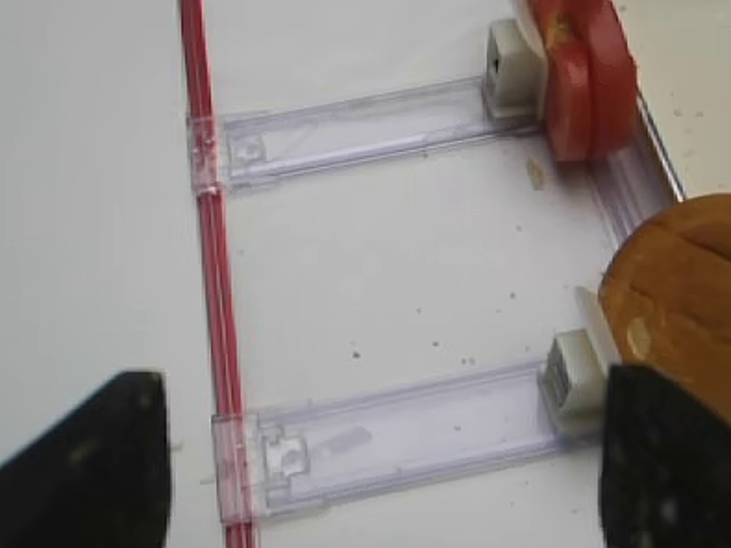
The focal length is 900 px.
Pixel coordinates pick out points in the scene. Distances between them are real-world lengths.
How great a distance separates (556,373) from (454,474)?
0.052 meters

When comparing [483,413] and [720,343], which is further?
[483,413]

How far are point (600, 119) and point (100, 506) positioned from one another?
0.277 metres

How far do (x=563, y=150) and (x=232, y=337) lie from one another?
0.149m

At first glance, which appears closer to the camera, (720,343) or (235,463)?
(720,343)

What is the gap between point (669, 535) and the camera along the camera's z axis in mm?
98

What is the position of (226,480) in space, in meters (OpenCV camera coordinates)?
(-0.050, 0.074, 0.332)

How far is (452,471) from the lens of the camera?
0.326 metres

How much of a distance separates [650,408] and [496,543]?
8.91 inches

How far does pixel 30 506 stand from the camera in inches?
3.32

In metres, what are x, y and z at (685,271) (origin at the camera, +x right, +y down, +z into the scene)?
(0.107, -0.001, 0.302)

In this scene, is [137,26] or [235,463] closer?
[235,463]

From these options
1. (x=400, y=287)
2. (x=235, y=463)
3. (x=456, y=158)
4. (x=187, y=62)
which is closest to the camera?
(x=235, y=463)

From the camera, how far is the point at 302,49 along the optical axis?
423 mm

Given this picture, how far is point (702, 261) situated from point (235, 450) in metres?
0.176

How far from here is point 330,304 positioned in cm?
36.1

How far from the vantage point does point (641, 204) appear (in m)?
0.366

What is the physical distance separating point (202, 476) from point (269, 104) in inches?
6.62

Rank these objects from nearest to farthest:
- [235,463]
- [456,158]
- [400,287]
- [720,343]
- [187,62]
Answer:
[720,343], [235,463], [400,287], [456,158], [187,62]

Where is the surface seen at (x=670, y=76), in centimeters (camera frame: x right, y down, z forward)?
(13.5, -8.7, 39.5)

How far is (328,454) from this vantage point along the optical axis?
1.092ft

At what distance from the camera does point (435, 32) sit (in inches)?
16.57

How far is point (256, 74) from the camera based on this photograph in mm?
417
